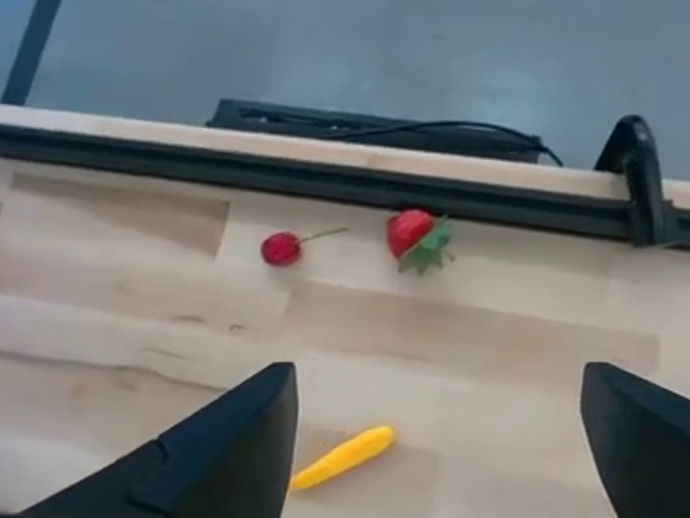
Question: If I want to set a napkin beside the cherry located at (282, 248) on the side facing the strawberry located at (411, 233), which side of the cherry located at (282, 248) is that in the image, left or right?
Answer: right

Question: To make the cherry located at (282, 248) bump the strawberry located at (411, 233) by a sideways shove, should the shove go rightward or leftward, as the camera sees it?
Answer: rightward

